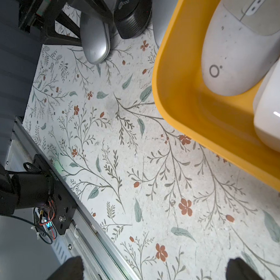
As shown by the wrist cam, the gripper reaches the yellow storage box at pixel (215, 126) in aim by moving up.
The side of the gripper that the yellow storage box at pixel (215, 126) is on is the right.
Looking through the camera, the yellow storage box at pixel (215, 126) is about 19.1 centimeters away.
